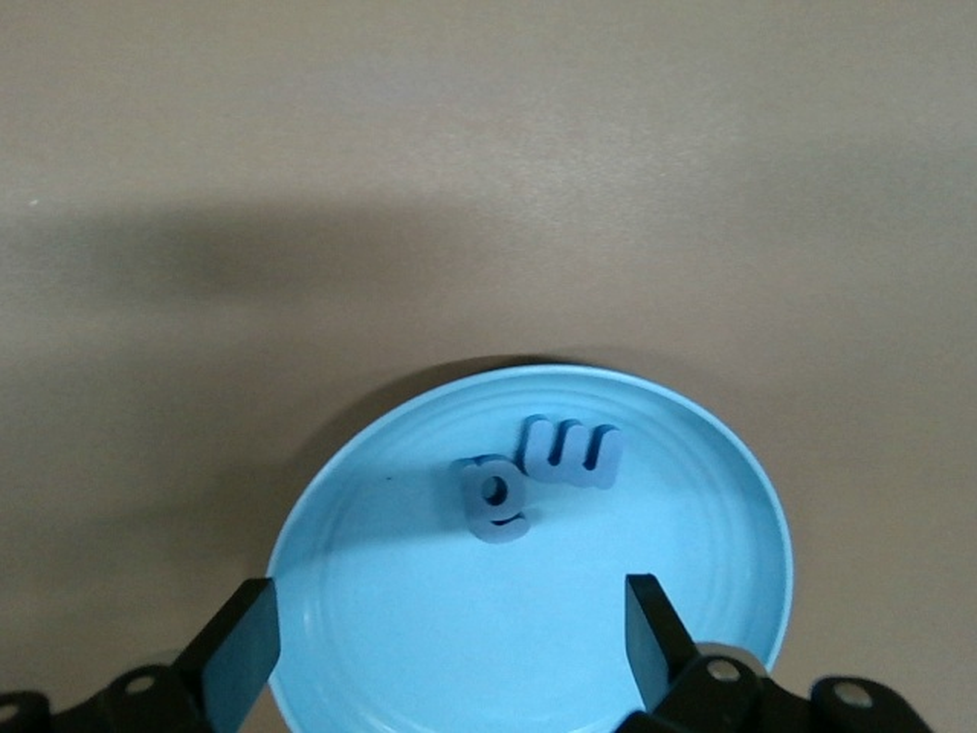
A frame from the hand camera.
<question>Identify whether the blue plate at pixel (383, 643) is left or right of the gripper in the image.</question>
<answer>left</answer>
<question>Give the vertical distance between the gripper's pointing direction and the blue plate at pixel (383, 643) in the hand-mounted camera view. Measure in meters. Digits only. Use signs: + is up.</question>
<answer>-0.055</answer>
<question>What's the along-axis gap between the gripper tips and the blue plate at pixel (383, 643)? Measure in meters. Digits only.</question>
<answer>0.060</answer>
